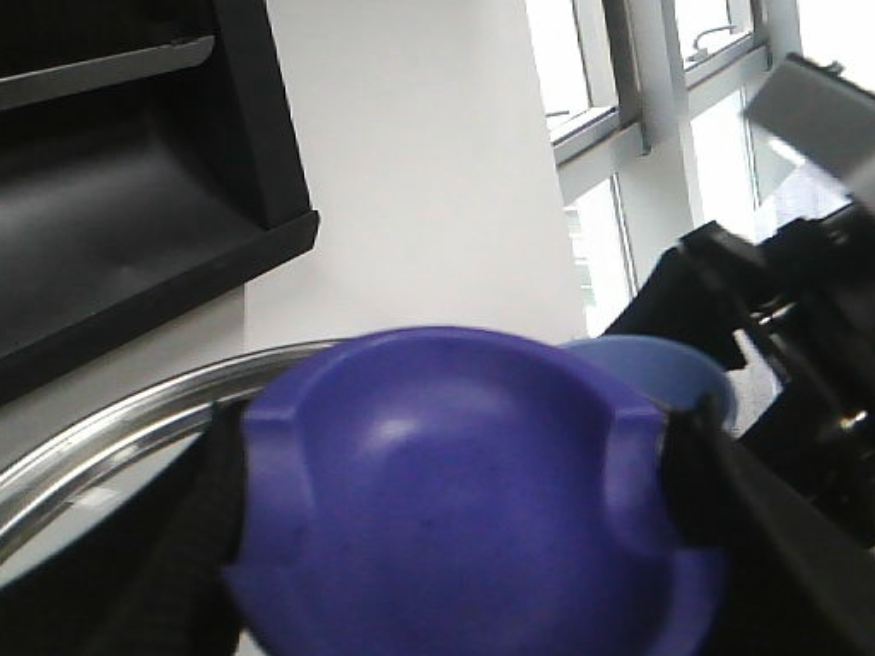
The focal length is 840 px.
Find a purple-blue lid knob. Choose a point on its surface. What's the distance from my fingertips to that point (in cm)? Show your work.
Where the fingertips would meet: at (469, 464), depth ≈ 11.6 cm
Purple-blue lid knob: at (455, 511), depth ≈ 11.1 cm
Ahead = object depth - fingertip depth = 11.1 - 11.6 = -0.5 cm
Right of the fingertips ≈ -0.2 cm
Down from the fingertips ≈ 0.5 cm
Straight-line distance = √(ahead² + right² + down²) = √((-0.5)² + (-0.2)² + 0.5²) = 0.7 cm
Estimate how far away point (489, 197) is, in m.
0.714
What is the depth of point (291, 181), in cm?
46.0
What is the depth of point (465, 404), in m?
0.120
